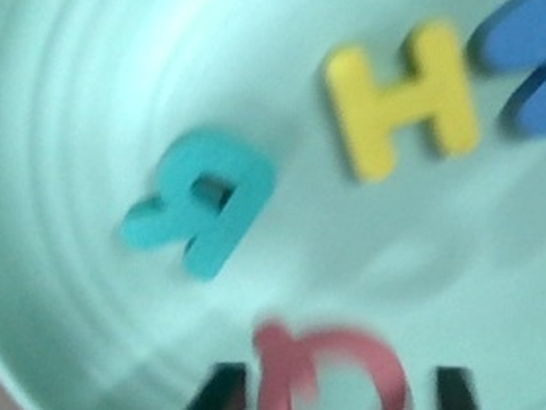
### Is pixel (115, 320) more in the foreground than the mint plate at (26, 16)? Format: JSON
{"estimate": false}

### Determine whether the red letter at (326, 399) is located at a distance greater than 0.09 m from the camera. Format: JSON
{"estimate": true}

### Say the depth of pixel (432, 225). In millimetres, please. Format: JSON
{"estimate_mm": 194}

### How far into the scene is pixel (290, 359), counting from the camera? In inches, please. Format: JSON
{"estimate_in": 5.9}

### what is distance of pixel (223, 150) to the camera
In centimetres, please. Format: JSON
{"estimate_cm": 17.8}

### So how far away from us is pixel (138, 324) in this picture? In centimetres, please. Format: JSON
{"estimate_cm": 20.3}

